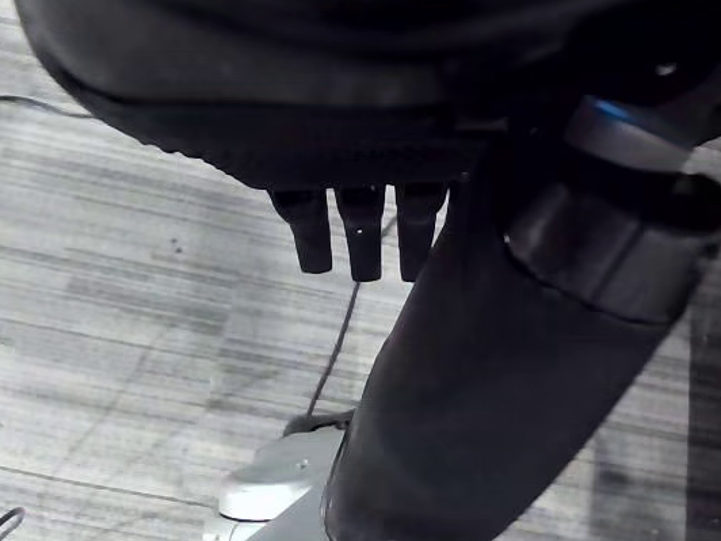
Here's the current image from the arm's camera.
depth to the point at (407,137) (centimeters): 6.2
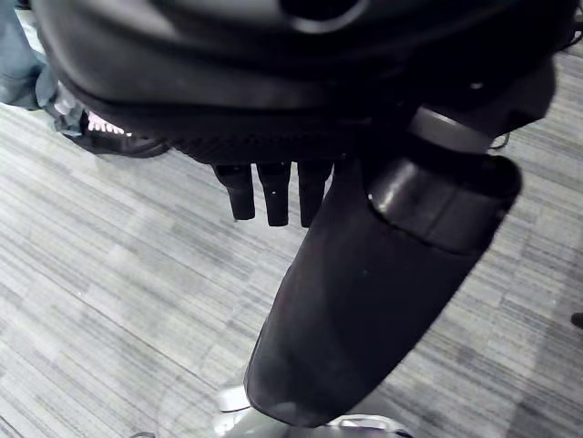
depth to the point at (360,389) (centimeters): 9.4
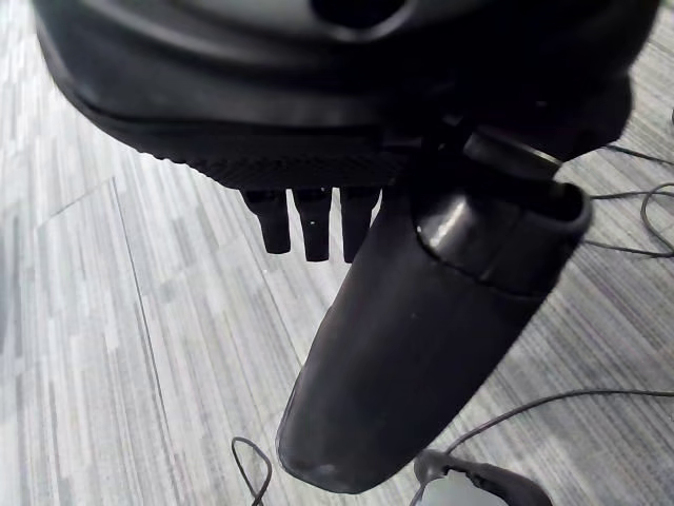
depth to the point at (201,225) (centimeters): 86.8
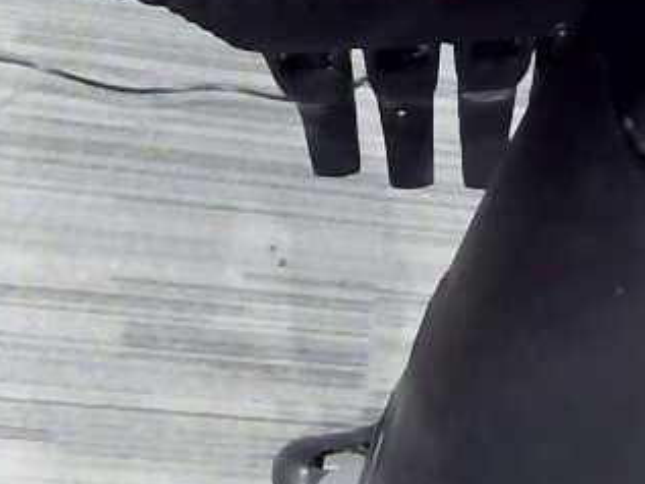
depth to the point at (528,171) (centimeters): 6.3
